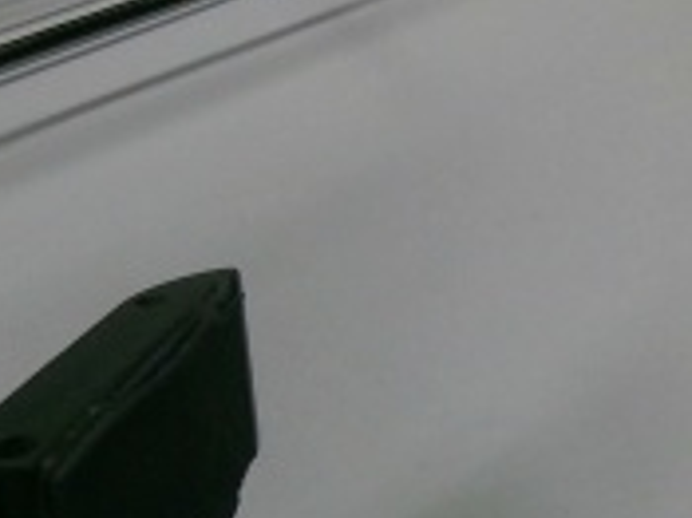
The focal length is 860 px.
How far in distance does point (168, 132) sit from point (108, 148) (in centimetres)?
1.3

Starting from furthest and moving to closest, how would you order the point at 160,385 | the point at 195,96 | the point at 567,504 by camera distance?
the point at 195,96 → the point at 567,504 → the point at 160,385

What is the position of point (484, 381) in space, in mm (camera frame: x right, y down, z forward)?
(27, 23, 162)

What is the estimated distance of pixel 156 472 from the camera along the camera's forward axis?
0.078 metres

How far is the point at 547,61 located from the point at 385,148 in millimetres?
54

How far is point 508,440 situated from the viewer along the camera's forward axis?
154 millimetres

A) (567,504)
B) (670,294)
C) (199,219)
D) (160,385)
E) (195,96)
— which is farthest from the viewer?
(195,96)

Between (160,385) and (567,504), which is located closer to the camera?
(160,385)

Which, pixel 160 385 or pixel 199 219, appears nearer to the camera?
pixel 160 385

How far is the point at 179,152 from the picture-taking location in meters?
0.206

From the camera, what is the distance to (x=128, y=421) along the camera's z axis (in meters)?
0.074

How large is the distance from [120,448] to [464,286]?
0.112m

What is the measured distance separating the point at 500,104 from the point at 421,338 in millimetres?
72

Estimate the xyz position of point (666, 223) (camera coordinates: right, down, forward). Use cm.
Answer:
(7.2, -0.8, 18.3)

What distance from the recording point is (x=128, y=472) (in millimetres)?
74

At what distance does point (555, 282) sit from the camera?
6.89 inches

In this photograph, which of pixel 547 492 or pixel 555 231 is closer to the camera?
pixel 547 492

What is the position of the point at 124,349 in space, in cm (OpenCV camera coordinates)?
(-1.9, 0.8, 8.1)

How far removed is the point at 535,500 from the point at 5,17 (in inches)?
7.16

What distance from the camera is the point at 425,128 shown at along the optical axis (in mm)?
206

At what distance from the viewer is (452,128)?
0.206 metres

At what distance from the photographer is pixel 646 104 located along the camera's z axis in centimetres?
20.8

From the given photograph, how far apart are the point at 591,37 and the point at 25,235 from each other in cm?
14.6
